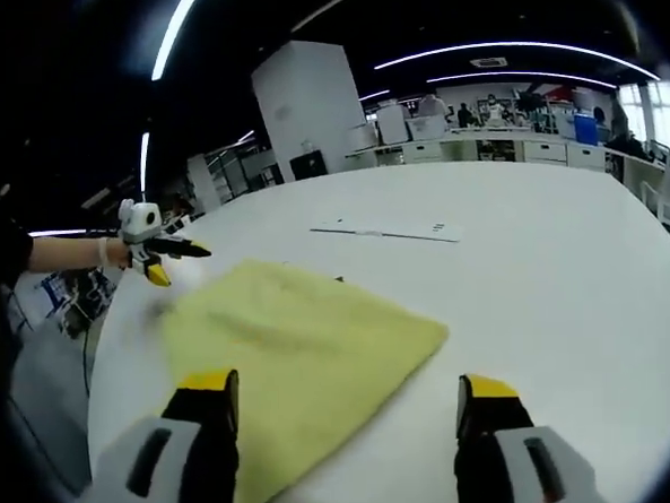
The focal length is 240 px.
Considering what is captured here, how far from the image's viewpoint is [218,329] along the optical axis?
25.2 cm

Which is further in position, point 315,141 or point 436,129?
point 315,141

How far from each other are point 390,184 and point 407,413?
0.610 metres

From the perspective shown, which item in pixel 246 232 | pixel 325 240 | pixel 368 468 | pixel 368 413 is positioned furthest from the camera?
pixel 246 232

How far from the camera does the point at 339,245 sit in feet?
1.222

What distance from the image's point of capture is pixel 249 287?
1.062 feet

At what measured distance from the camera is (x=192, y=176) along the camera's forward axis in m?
4.976

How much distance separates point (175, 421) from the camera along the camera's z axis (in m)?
0.054

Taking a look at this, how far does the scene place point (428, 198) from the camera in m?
0.461

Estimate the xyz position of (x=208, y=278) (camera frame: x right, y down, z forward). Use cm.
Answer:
(-25.2, 5.1, 42.4)

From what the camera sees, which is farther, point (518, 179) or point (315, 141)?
point (315, 141)

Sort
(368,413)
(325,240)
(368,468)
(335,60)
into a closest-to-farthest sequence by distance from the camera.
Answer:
(368,468) → (368,413) → (325,240) → (335,60)

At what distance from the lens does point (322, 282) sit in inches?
10.84

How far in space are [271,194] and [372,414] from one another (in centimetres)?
120.9

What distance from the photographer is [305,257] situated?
1.220 feet

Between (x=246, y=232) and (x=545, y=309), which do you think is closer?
(x=545, y=309)

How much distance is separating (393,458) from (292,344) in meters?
0.130

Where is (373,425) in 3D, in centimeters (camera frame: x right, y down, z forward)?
(2.3, 10.8, 11.8)

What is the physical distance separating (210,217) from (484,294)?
1474 mm

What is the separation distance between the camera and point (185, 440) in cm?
4.6

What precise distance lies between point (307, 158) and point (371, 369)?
274.3 cm

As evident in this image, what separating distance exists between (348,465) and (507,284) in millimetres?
205

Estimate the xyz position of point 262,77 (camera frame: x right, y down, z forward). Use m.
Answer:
(-1.036, -2.455, 2.576)
